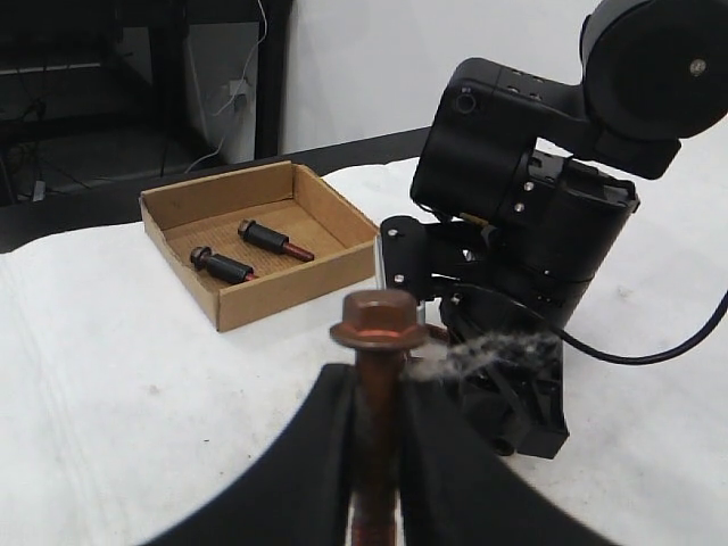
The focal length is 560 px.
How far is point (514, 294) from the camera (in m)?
0.300
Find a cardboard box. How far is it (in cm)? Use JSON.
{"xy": [188, 215], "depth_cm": 51.9}
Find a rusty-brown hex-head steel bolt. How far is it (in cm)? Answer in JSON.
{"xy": [380, 327], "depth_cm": 10.5}
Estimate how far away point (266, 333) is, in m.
0.424
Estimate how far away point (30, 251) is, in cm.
46.2
